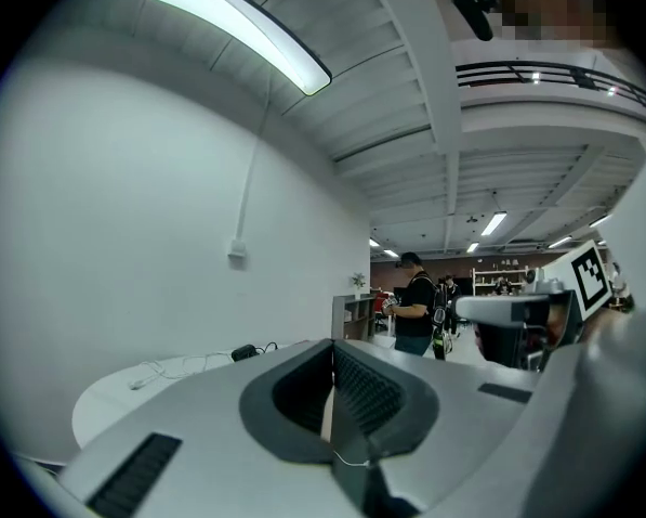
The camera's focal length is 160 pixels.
> So is the spot at pixel (244, 355) further from the camera than 0.44 meters, would you say? True or false?
true
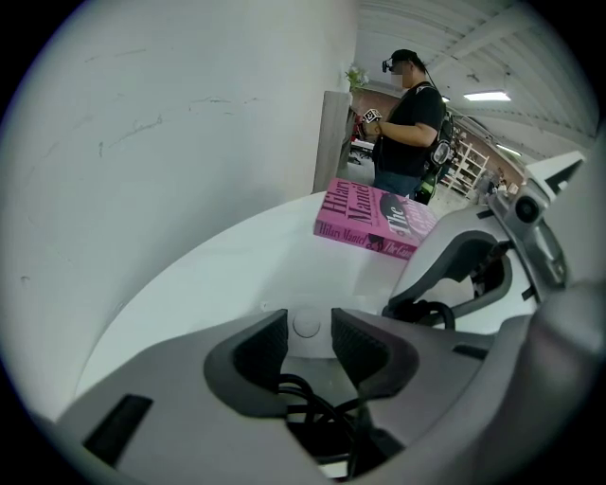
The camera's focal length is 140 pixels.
> So is the spot at pixel (277, 152) further from the camera than 0.89 meters, would you say? True or false?
false
